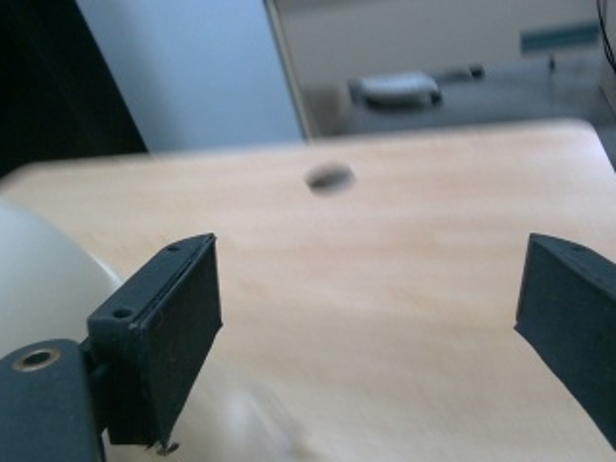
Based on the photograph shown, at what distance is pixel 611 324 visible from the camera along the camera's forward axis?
67 millimetres

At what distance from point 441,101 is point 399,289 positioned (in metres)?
1.830

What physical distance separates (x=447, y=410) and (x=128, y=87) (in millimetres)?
2011

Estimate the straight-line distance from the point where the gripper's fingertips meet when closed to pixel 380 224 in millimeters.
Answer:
235

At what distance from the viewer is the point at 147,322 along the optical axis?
66 millimetres

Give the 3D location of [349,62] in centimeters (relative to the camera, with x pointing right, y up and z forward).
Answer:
(14.7, 59.0, 145.5)

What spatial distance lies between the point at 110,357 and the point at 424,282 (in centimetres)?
23.9

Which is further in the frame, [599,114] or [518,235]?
[599,114]

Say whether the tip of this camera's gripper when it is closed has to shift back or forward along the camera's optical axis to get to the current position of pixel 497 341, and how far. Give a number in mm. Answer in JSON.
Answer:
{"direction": "forward", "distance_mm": 116}

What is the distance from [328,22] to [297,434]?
4.677 ft

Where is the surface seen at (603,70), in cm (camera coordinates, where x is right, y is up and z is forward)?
(116.7, 63.6, 156.9)

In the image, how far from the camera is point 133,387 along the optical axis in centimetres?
6.7

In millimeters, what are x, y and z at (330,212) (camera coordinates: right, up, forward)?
(20, 16, 374)

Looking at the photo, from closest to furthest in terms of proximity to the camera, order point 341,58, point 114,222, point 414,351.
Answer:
point 414,351, point 114,222, point 341,58

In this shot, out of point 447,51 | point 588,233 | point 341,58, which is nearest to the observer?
point 588,233

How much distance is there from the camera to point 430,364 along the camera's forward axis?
0.229 m

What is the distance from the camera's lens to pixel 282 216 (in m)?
0.388

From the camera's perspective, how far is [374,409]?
218mm

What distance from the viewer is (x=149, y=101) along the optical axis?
1889 mm

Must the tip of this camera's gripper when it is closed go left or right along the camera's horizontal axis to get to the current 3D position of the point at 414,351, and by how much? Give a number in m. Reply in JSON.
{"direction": "right", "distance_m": 0.046}

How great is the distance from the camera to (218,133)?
1872 millimetres

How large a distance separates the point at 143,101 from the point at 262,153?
1619mm

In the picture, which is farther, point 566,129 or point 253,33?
point 253,33

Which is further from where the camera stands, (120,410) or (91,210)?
(91,210)

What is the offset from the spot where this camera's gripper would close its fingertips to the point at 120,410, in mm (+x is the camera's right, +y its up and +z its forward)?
(-46, -22, -43)

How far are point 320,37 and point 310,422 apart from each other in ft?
4.713

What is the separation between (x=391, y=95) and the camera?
1916 mm
